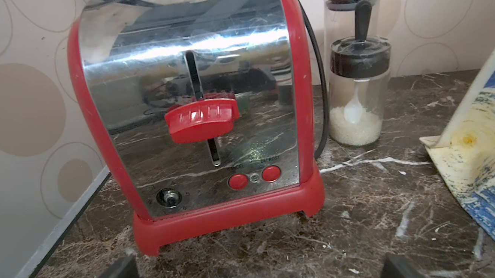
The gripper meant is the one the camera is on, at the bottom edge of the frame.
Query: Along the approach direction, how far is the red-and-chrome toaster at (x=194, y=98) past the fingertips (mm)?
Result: 95
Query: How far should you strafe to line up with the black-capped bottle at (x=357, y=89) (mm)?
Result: right 106
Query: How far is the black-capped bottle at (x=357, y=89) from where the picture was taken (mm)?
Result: 272
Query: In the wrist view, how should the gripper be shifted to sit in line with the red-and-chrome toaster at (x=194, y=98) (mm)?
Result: left 43, up 29
